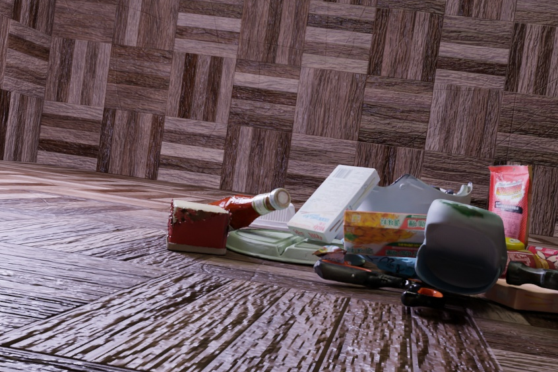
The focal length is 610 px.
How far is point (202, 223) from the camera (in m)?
0.881
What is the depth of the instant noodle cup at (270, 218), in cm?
140.5
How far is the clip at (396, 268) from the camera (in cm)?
80.3
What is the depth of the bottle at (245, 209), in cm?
101.0
